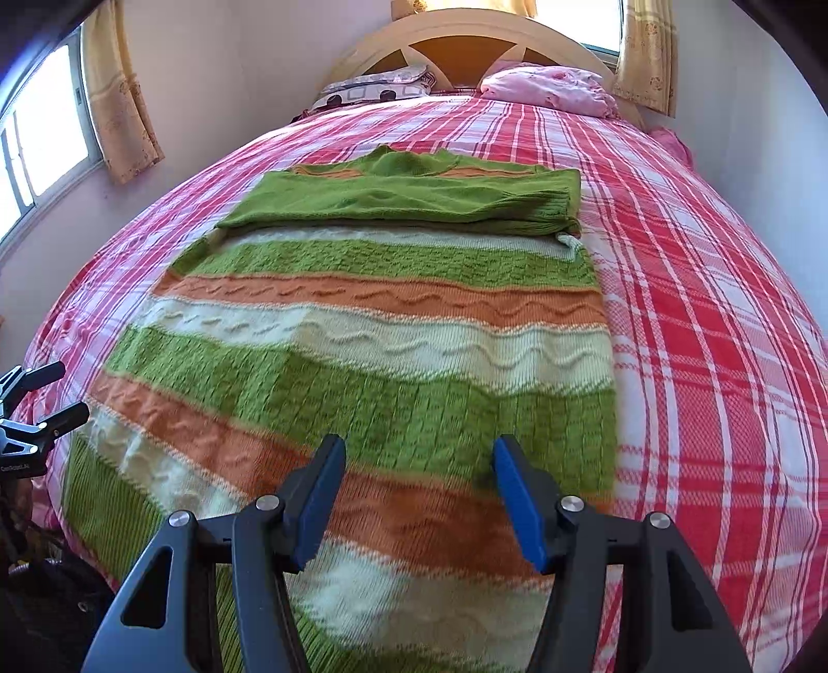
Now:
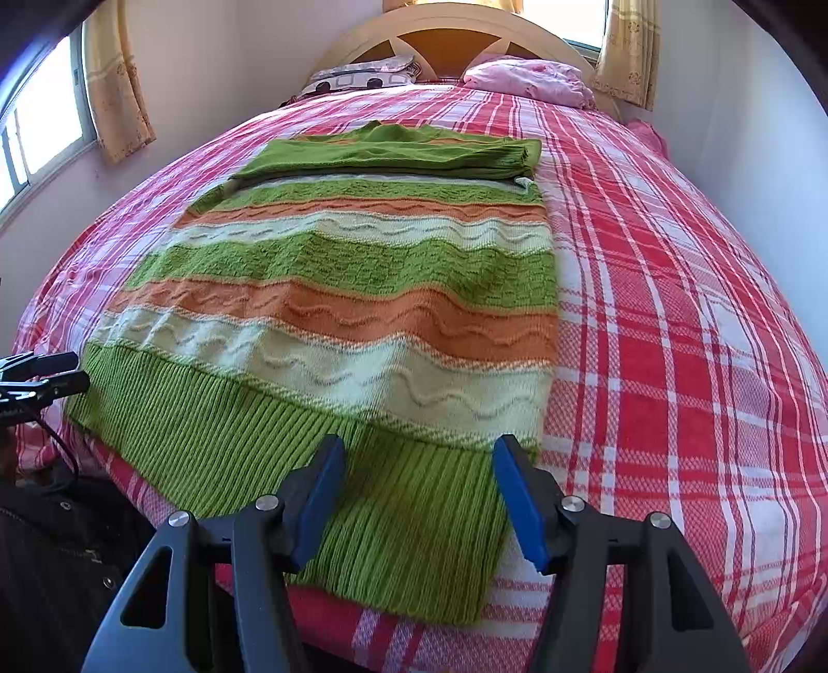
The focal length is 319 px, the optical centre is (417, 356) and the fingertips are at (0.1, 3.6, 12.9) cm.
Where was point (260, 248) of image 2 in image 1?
[230, 361]
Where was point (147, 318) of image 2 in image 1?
[121, 433]
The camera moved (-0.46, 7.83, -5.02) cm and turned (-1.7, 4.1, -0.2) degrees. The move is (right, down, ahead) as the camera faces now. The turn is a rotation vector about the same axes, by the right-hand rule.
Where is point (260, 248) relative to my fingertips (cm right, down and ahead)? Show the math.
In image 1: (230, 361)
Lens distortion: too large to triangulate
Estimated depth ≈ 20.6 cm
Right of the camera ≈ -11.7 cm
Down from the camera ≈ -8.0 cm
Offset = (right, down, depth) − fingertips = (-11.7, -8.0, 20.6) − (0.1, 3.6, 12.9) = (-11.8, -11.6, 7.7) cm
Between the fingers? no
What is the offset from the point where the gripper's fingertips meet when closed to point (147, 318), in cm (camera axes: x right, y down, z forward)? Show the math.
In image 1: (121, 433)
Lens distortion: too large to triangulate
Estimated depth ≈ 17.8 cm
Right of the camera ≈ -20.8 cm
Down from the camera ≈ -3.0 cm
Offset = (right, down, depth) − fingertips = (-20.8, -3.0, 17.8) − (0.1, 3.6, 12.9) = (-20.9, -6.6, 4.9) cm
Between the fingers? no
